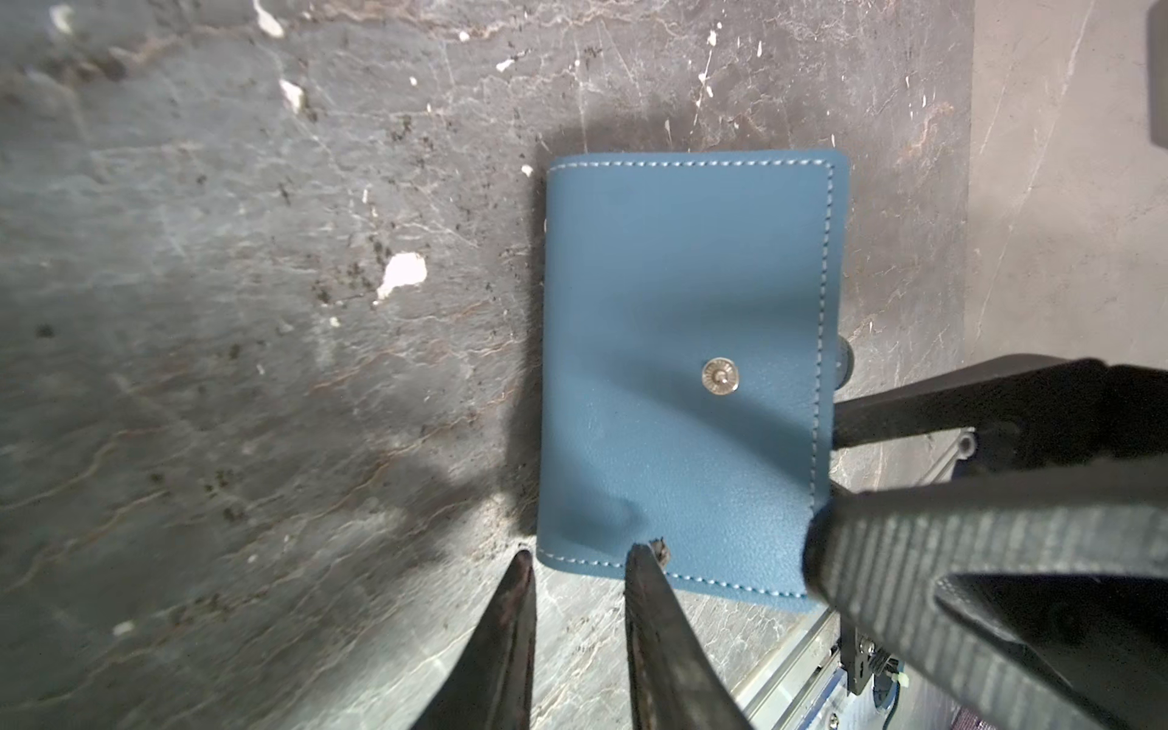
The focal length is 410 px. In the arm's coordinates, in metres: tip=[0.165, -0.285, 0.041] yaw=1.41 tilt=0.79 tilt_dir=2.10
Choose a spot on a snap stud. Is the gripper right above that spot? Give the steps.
Snap stud: at (719, 378)
Spot straight below the gripper: (511, 532)
Gap right in the image ~ 0.031 m
Gap up in the image ~ 0.044 m
Image right, in the arm's axes = (cos(yaw), sin(yaw)) = (cos(1.41), sin(1.41)) = (0.160, 0.987)
Image up, in the arm's axes = (-sin(yaw), cos(yaw)) = (-0.987, 0.160)
Move = gap right * image right + gap up * image up = 0.031 * (0.160, 0.987) + 0.044 * (-0.987, 0.160) = (-0.038, 0.038) m
Target = tip + move = (0.165, -0.285) + (-0.038, 0.038) = (0.127, -0.247) m
Length of the move = sqrt((-0.038)**2 + 0.038**2) = 0.054 m
Lined up (within 0.02 m)? 0.054 >= 0.02, so no
